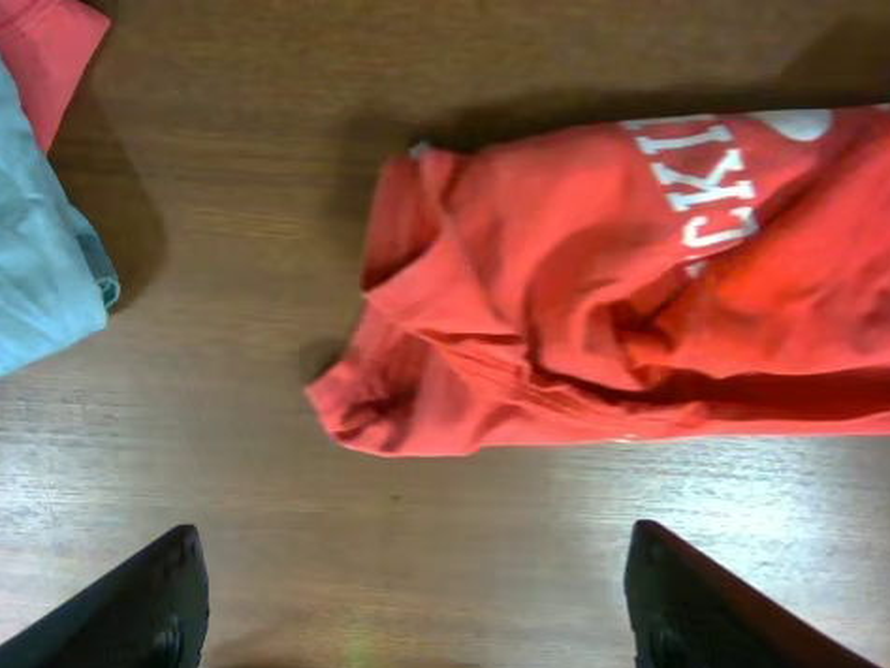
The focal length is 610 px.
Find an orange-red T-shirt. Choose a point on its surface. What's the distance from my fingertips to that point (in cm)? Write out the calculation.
Where the fingertips would meet: at (416, 556), depth: about 9.5 cm
Orange-red T-shirt: at (693, 273), depth: about 28.9 cm
Forward = object depth - fingertip depth = 28.9 - 9.5 = 19.4 cm
Right of the fingertips: about 12.9 cm
Down from the fingertips: about -6.5 cm
Straight-line distance = sqrt(forward^2 + right^2 + down^2) = sqrt(19.4^2 + 12.9^2 + (-6.5)^2) = 24.2 cm
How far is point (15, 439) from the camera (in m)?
0.33
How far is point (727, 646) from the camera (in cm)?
6.6
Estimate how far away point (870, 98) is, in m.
0.29
